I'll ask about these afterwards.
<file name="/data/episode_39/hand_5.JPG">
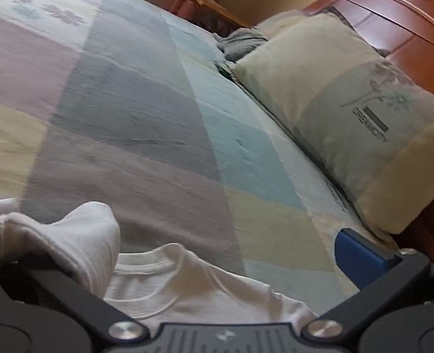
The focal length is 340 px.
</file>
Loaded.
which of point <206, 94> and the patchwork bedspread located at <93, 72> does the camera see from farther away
Point <206, 94>.
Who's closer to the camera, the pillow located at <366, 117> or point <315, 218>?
Point <315, 218>.
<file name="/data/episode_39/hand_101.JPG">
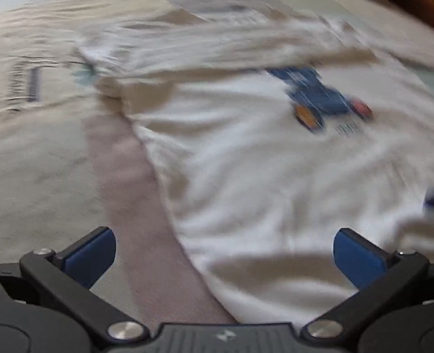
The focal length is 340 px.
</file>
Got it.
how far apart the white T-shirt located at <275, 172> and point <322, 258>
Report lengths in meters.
Around 0.083 metres.
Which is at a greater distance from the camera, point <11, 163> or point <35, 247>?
Point <11, 163>.
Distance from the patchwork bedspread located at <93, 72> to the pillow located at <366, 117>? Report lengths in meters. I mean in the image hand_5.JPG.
Around 0.547 metres.
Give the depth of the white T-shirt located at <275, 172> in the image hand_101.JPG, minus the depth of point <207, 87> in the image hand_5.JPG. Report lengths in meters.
-0.486 metres.
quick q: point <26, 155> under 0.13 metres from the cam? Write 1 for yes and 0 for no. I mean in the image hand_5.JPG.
0
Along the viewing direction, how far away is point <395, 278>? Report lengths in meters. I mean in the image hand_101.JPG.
Around 0.075 metres.
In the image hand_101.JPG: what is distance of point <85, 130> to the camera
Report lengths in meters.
Around 0.282 metres.
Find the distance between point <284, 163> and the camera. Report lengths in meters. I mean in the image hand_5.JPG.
Around 0.662 metres.
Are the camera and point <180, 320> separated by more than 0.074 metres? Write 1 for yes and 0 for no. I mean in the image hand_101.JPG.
1
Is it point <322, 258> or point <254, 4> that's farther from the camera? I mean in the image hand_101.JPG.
Point <254, 4>.
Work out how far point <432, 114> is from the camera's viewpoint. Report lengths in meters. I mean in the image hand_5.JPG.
Around 0.606 metres.
